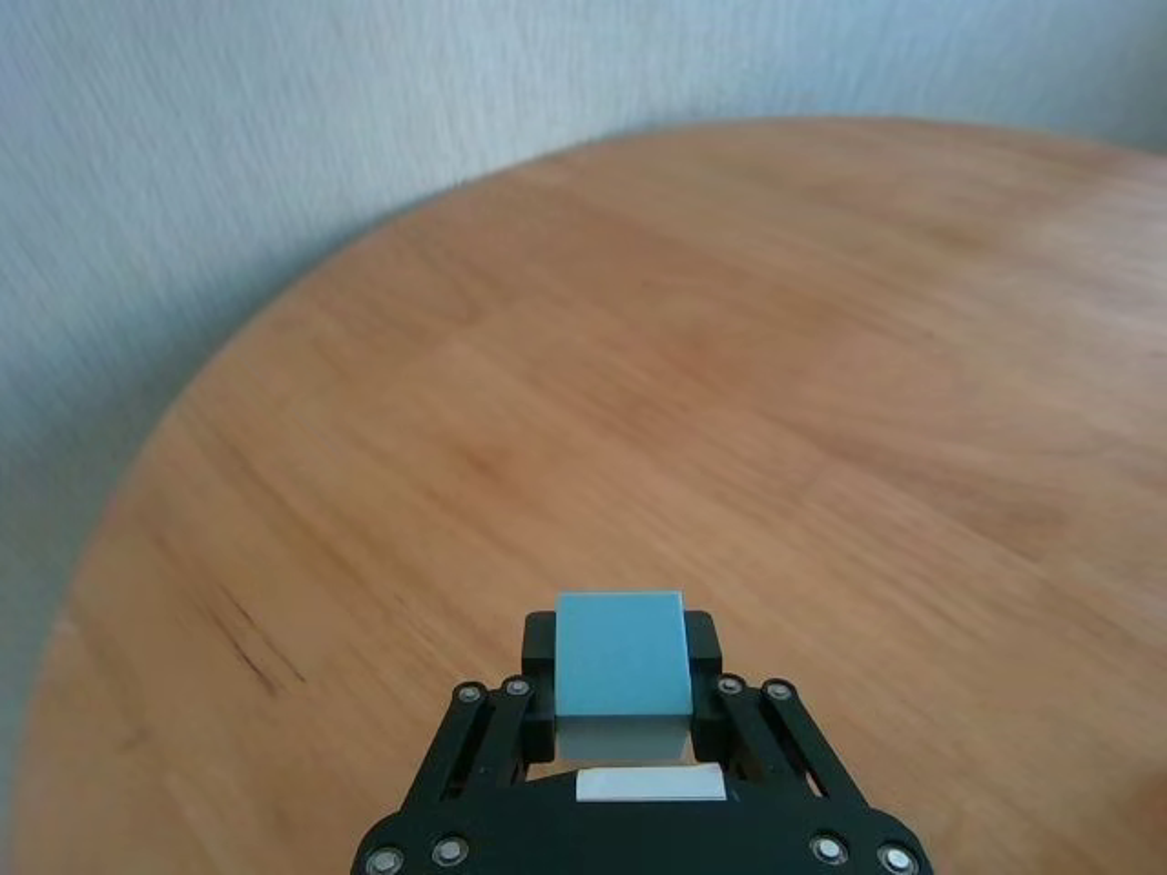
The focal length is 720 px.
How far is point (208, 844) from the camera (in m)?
0.187
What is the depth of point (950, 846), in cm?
17.5
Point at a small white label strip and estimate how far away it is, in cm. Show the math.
Pixel: (646, 782)
Endpoints: (576, 786), (722, 781)
Apparent span = sqrt((722 - 576)^2 + (786 - 781)^2) = 146 px
Actual span: about 2.3 cm
Depth = focal length * actual span / apparent span = 720 * 2.3 / 146 = 11.3 cm
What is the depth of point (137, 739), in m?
0.207
